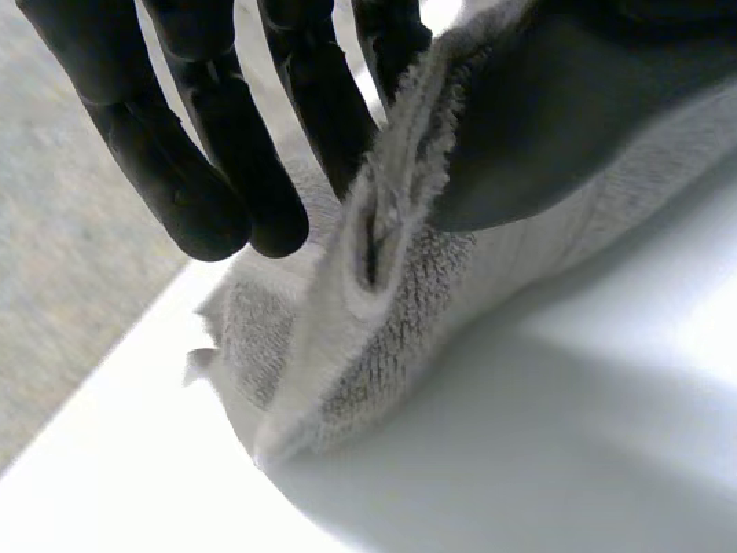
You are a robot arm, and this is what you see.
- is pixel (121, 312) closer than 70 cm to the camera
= yes
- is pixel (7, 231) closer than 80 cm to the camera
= yes
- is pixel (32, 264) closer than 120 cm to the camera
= yes
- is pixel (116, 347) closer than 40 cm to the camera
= no
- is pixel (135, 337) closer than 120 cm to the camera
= yes
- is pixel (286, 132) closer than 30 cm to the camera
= no
